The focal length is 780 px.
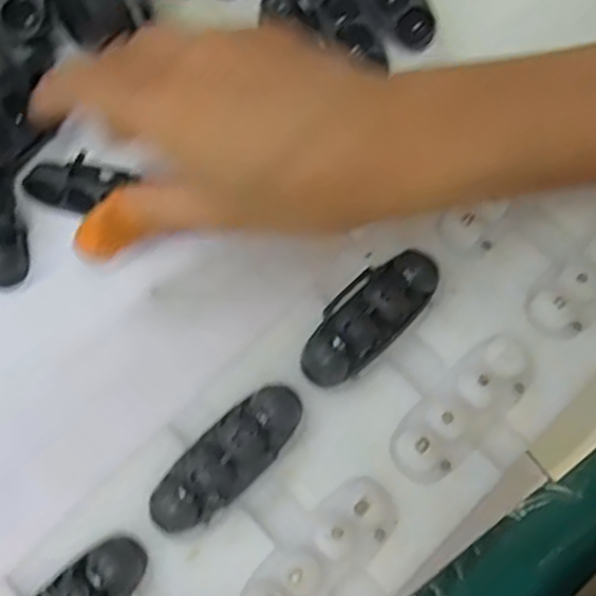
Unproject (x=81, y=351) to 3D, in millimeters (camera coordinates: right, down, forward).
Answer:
(-86, 21, 319)

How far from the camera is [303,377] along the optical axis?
28.9 centimetres

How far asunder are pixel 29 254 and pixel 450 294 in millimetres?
173

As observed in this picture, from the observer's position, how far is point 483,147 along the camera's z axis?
0.249m

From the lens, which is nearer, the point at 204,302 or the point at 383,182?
the point at 383,182

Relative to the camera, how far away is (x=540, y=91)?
0.247 meters

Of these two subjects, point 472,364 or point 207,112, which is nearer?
point 207,112

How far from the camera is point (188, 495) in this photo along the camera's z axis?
265mm

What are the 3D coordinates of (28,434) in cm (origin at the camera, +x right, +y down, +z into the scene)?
(-10.4, 5.3, 31.0)

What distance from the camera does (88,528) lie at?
28.0 centimetres

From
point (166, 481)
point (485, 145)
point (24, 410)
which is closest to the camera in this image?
point (485, 145)

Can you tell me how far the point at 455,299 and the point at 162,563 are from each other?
14.2 cm

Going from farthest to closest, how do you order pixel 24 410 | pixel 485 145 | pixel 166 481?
pixel 24 410, pixel 166 481, pixel 485 145

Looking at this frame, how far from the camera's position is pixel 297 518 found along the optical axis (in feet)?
0.912

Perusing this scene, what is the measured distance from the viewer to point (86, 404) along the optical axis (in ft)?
1.020

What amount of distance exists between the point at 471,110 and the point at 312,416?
121 mm

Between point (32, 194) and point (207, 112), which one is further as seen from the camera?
point (32, 194)

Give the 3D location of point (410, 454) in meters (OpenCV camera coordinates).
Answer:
(0.040, 0.055, 0.274)

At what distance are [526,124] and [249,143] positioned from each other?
0.089 meters

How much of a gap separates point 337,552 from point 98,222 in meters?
0.142

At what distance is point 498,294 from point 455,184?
0.063 meters

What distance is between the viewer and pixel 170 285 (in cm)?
32.3

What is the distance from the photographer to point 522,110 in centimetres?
24.7
